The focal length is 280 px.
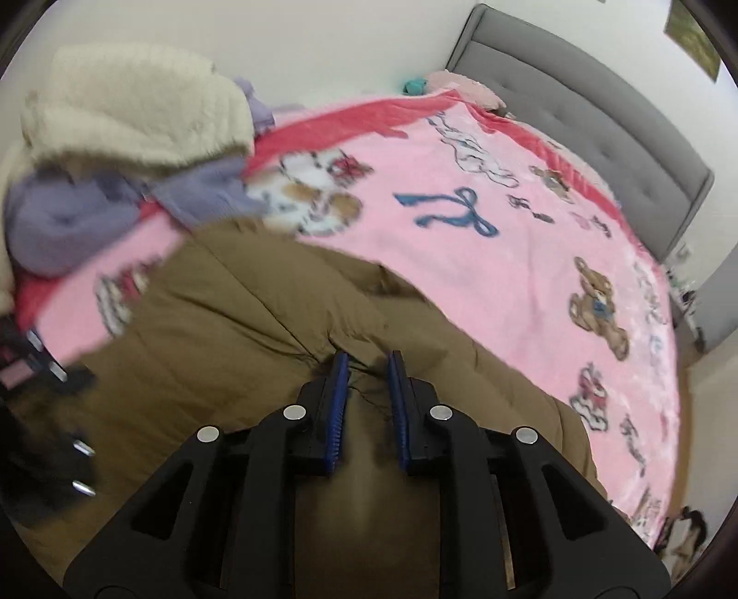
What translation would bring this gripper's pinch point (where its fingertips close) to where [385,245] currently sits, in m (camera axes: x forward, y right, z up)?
(0.228, 0.021, 0.093)

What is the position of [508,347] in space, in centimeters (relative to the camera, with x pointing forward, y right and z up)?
(31.6, 17.4, -7.1)

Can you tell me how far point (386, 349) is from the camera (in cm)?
11.4

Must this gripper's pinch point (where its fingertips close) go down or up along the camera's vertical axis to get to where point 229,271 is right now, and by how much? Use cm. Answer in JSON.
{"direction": "up", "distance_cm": 4.6}

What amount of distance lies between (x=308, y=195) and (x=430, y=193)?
0.679ft

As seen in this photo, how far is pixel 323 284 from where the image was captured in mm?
124

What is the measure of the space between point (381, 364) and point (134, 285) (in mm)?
302

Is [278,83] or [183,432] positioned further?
[278,83]

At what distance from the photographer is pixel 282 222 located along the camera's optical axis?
0.337 meters

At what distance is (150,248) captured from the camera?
0.271m

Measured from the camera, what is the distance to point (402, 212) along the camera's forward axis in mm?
404

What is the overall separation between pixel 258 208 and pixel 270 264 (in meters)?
0.248

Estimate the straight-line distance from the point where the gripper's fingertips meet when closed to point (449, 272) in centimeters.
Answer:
26.0

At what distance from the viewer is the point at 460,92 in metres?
0.926

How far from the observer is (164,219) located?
0.296 metres

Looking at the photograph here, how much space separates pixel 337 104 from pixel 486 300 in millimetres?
591

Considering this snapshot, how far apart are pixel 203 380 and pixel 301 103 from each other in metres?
0.944

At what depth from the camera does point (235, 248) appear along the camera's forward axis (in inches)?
5.24

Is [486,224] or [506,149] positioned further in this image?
[506,149]

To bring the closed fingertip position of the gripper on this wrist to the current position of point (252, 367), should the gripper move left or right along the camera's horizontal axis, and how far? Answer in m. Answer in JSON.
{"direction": "left", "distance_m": 0.047}

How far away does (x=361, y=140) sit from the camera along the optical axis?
1.711 feet

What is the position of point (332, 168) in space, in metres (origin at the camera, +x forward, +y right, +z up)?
(0.430, -0.058, 0.199)

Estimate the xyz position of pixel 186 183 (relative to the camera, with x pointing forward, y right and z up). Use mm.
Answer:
(281, -226, 133)

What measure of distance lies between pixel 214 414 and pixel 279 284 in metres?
0.063

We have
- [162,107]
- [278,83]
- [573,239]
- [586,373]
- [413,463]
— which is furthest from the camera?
[278,83]

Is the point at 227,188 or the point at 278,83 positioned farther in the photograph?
the point at 278,83

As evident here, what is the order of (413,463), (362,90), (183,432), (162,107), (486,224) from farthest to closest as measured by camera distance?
(362,90) → (486,224) → (162,107) → (183,432) → (413,463)
